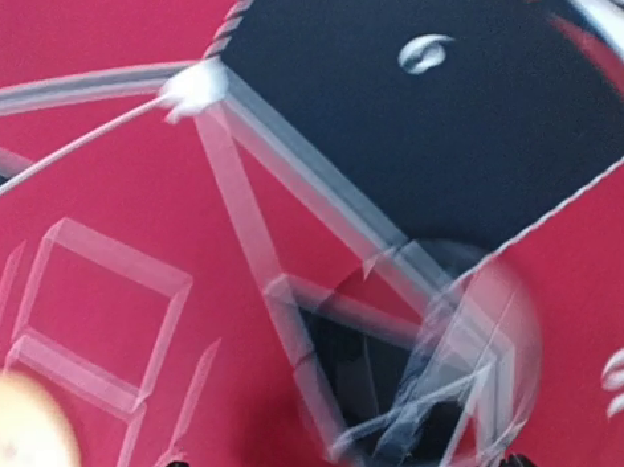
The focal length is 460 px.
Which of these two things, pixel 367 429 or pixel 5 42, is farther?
pixel 5 42

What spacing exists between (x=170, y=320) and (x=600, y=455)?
0.429ft

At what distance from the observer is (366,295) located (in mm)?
114

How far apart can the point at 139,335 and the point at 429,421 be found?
0.080 m

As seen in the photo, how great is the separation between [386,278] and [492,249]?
3.0cm

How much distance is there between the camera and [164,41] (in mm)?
126

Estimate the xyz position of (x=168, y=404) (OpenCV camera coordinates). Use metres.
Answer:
(-0.039, 0.045, 0.112)

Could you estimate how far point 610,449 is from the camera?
106 mm

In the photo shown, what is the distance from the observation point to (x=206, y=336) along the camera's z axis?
0.114 meters

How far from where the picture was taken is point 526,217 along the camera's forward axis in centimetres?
11.6

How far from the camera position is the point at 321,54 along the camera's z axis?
0.407 feet

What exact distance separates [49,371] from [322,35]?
4.93 inches

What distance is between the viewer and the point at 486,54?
12.3cm

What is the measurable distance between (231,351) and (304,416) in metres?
0.025

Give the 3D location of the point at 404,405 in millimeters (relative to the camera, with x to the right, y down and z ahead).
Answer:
(23, 44, 110)

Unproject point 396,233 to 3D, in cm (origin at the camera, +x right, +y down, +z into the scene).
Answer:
(2.2, 0.0, 11.6)

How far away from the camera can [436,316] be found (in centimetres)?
11.3

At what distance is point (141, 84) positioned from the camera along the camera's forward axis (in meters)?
0.125

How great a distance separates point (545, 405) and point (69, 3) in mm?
197
